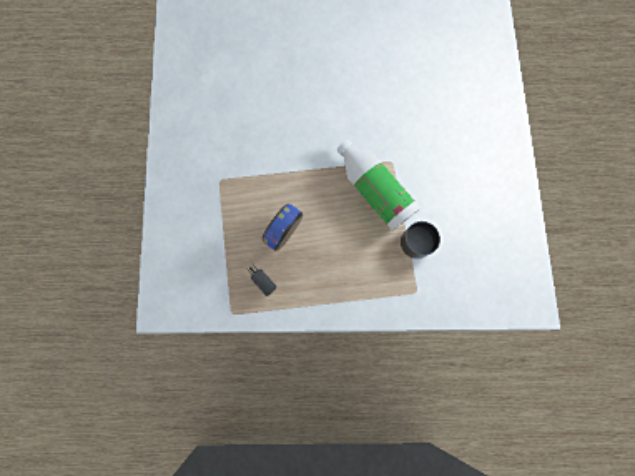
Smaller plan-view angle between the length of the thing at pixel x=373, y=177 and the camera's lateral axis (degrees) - 51 degrees
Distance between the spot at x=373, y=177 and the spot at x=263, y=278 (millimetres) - 266 millimeters
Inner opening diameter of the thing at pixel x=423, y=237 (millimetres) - 59 millimeters
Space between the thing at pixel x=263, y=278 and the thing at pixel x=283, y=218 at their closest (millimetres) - 40 millimeters
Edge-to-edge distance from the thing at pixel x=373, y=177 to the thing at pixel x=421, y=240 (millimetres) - 12 millimeters
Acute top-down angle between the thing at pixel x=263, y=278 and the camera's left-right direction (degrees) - 47 degrees
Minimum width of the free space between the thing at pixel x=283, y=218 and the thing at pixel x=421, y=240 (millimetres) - 185 millimeters
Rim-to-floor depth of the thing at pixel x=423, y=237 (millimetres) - 33 millimeters
